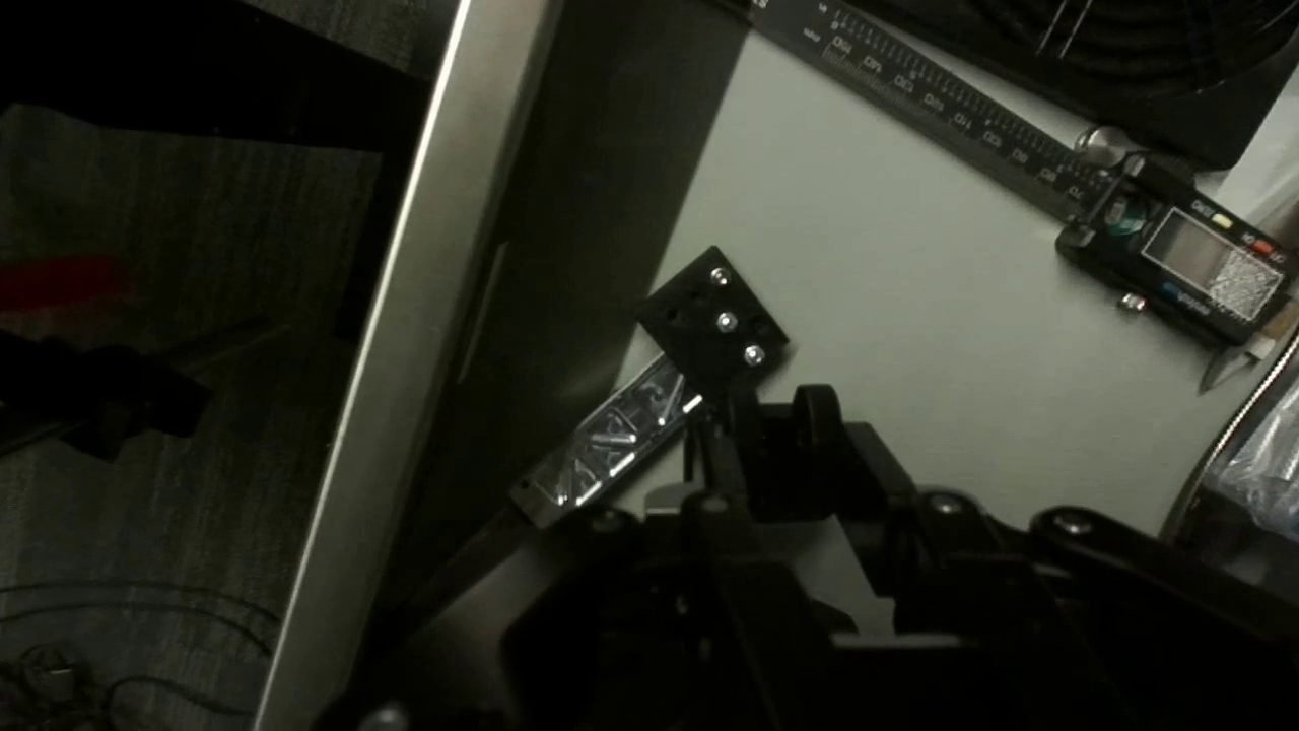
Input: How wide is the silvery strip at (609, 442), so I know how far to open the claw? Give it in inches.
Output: It measures about 0.8 inches.
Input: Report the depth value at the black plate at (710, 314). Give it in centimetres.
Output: About 21.1 centimetres.
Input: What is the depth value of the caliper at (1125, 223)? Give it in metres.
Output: Roughly 0.209 metres from the viewpoint.
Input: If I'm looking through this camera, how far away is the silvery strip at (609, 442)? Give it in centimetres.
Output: Looks like 22.4 centimetres.
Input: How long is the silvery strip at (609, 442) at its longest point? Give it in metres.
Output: Estimated 0.063 metres.
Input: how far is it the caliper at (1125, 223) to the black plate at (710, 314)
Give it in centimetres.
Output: Just about 11.9 centimetres.
